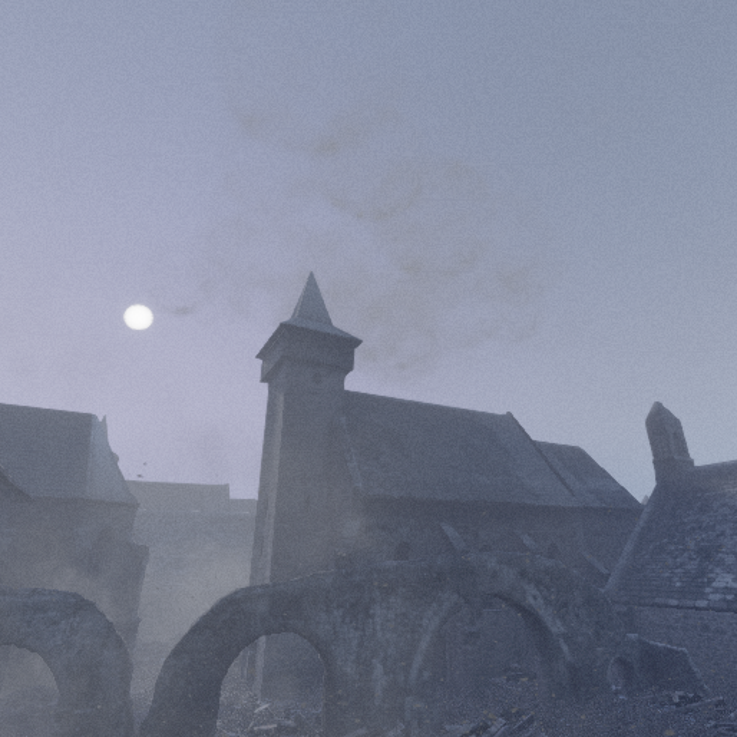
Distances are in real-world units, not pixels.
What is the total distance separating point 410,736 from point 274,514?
385 inches

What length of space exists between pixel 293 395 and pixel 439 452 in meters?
7.99

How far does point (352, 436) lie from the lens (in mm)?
21990

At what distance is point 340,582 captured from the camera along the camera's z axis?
1368 centimetres

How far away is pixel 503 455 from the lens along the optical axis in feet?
84.1

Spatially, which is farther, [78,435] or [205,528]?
[205,528]

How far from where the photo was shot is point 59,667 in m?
11.8

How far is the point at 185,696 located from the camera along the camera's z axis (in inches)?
454

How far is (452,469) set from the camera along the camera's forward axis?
22640mm

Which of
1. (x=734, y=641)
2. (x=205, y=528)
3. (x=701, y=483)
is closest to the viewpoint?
(x=734, y=641)

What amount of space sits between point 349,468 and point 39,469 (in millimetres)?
14591

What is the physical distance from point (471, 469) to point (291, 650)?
11.2 meters

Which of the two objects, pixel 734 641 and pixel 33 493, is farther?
pixel 33 493

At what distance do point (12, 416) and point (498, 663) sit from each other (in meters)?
25.7

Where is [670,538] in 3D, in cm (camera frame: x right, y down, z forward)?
(1456, 825, 2123)

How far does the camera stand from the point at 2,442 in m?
22.8

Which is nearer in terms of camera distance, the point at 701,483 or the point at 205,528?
the point at 701,483

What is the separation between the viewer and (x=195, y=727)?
1138cm

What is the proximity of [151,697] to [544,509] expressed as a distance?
18.4m

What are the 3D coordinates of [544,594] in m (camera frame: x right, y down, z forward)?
(6.26, 8.03, 15.92)

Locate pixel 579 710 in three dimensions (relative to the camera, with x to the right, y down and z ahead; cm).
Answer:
(666, 1073, 1407)

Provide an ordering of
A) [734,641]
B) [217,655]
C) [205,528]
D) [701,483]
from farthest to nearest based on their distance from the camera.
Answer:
[205,528]
[701,483]
[734,641]
[217,655]

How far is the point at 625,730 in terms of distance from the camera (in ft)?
40.2
